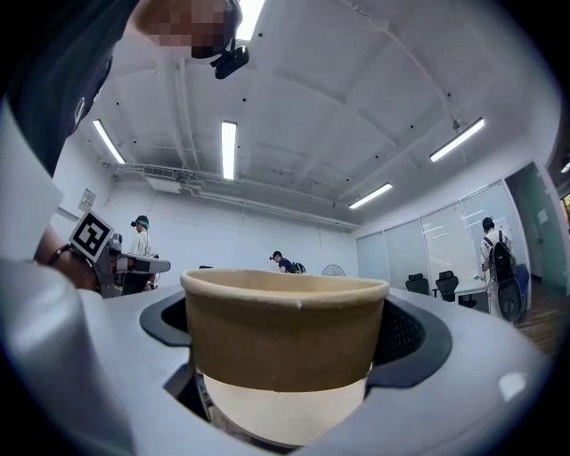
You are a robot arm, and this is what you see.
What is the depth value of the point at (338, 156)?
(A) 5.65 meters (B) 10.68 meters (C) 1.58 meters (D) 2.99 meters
(D) 2.99 meters
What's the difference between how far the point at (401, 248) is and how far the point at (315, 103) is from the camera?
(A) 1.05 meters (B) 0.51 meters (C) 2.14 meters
(A) 1.05 meters
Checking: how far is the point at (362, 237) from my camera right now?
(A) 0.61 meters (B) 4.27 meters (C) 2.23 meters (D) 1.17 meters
(B) 4.27 meters
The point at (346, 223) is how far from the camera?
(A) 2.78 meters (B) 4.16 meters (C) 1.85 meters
(B) 4.16 meters
